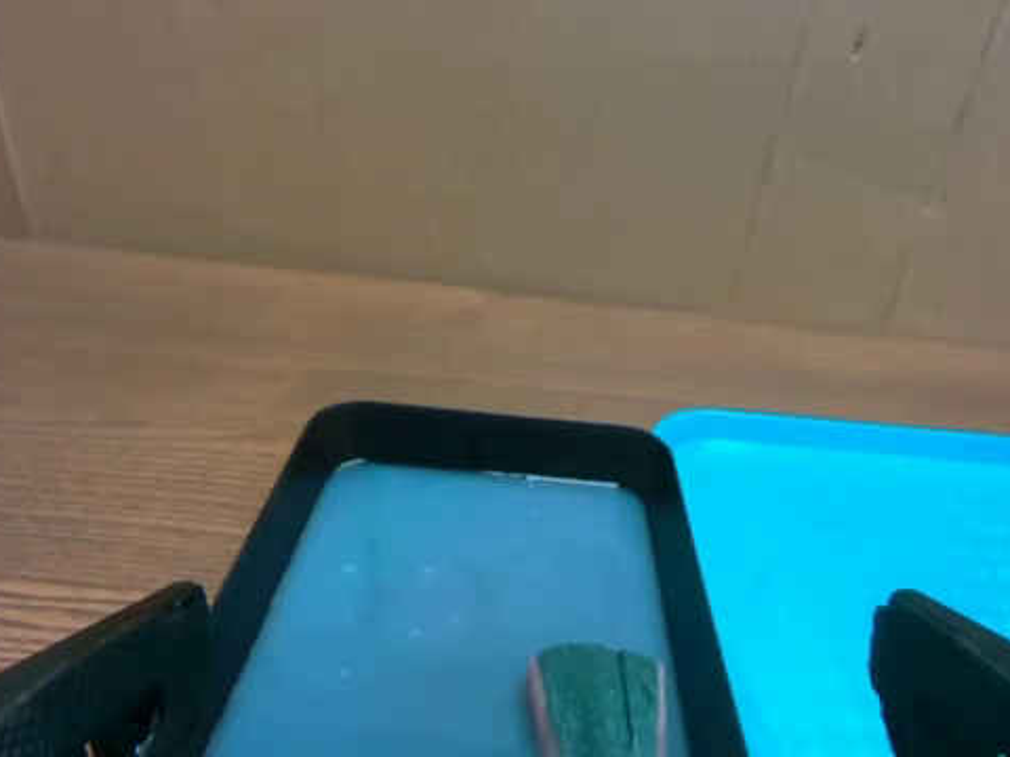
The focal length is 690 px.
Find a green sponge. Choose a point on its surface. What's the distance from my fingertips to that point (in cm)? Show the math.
Where the fingertips would meet: at (538, 622), depth ≈ 9.5 cm
Green sponge: at (596, 686), depth ≈ 24.8 cm
Ahead = object depth − fingertip depth = 24.8 − 9.5 = 15.3 cm
Right of the fingertips ≈ 2.0 cm
Down from the fingertips ≈ 7.8 cm
Straight-line distance = √(ahead² + right² + down²) = √(15.3² + 2.0² + 7.8²) = 17.3 cm
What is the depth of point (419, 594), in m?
0.306
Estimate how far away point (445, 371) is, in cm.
48.7
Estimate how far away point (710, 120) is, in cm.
55.2
